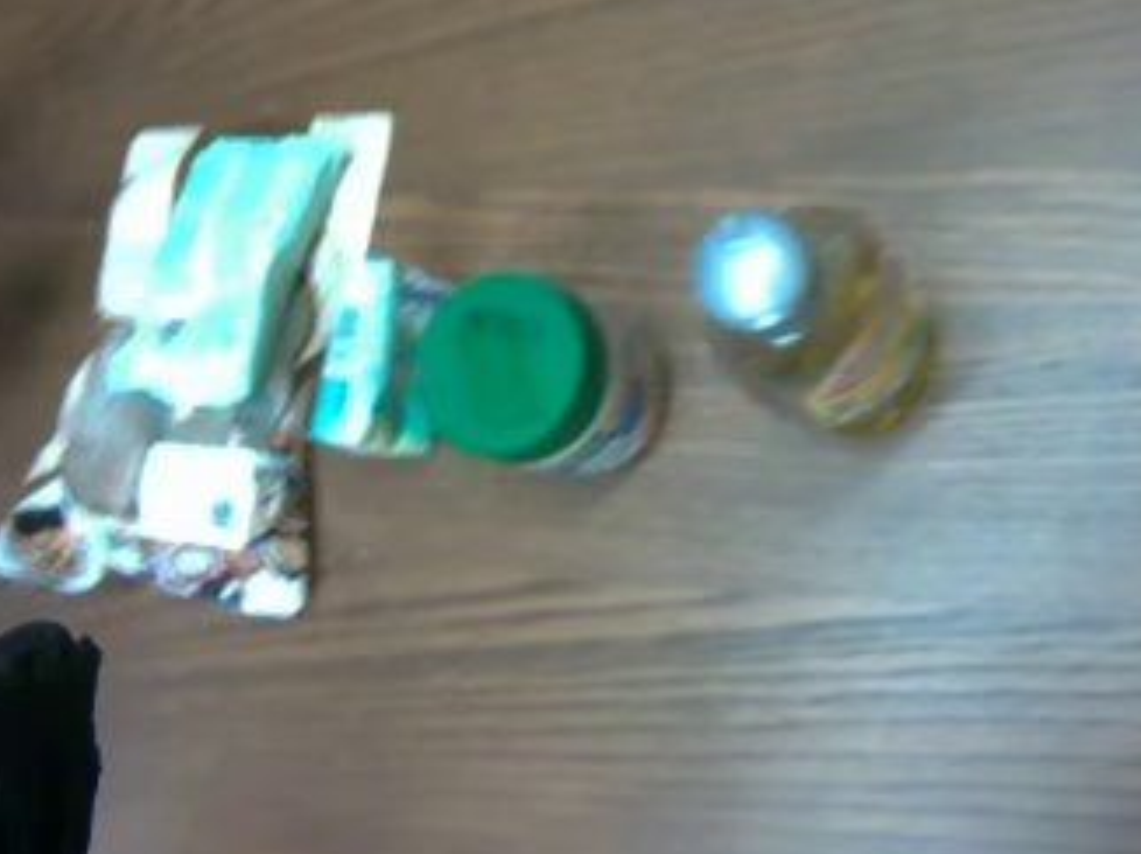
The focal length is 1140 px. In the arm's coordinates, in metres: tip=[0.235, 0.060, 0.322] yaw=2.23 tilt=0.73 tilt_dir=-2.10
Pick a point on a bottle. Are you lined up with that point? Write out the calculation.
Bottle: at (817, 309)
Where the gripper would land if lowered vertically: (989, 582)
Offset right in the image ≈ -0.031 m
Offset up in the image ≈ 0.073 m
Image right, in the arm's axes = (cos(yaw), sin(yaw)) = (cos(2.23), sin(2.23)) = (-0.612, 0.790)
Image up, in the arm's axes = (-sin(yaw), cos(yaw)) = (-0.790, -0.612)
Move = offset right × image right + offset up × image up = -0.031 × (-0.612, 0.790) + 0.073 × (-0.790, -0.612) = (-0.039, -0.069) m
New position = tip + move = (0.235, 0.060) + (-0.039, -0.069) = (0.196, -0.009) m
Length of the move = √((-0.039)² + (-0.069)²) = 0.079 m
Lined up (within 0.02 m)? 0.079 ≥ 0.02, so no
